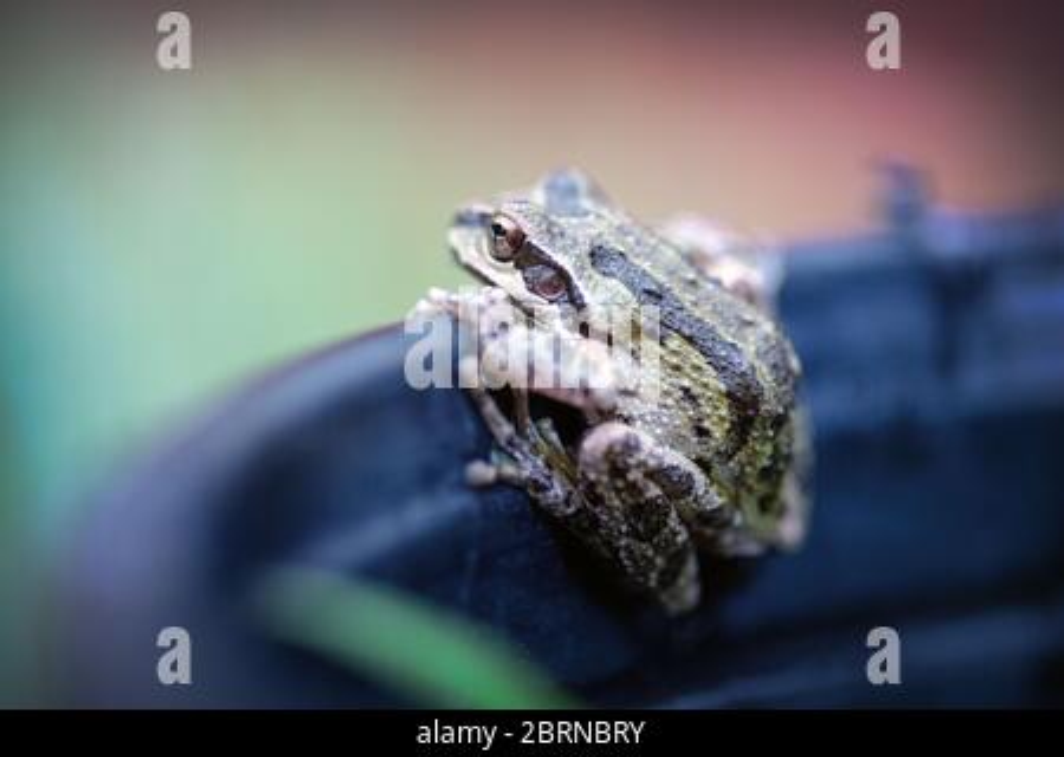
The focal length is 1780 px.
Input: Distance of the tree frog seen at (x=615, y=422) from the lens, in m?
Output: 0.121 meters
